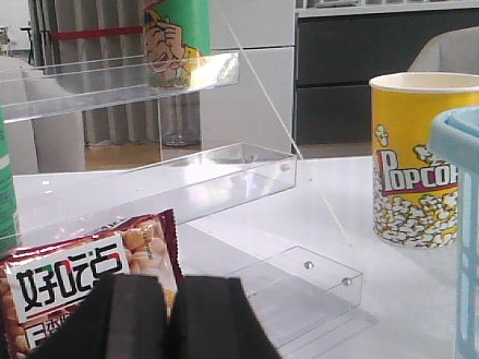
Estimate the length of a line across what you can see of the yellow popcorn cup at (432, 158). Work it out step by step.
True size ≈ 19.8 cm
Opposite edges: (432, 72), (432, 248)
Apparent size = 248 − 72 = 176 px
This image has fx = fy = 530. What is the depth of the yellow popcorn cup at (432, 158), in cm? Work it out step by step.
Depth = focal length × true size / apparent size = 530 × 19.8 / 176 = 59.6 cm
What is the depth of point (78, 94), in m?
0.443
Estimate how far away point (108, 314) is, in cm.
9.7
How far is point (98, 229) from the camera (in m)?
0.376
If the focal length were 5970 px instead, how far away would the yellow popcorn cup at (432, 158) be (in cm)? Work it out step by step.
Depth = focal length × true size / apparent size = 5970 × 19.8 / 176 = 671.6 cm
